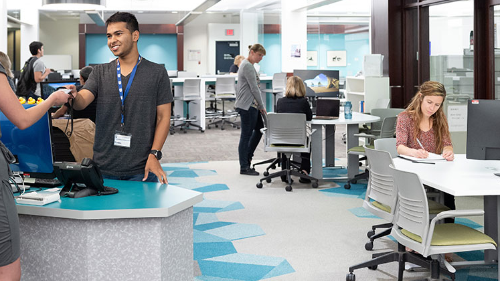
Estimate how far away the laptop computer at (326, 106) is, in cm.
785.2
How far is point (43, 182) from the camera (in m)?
3.09
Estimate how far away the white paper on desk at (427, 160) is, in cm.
458.6
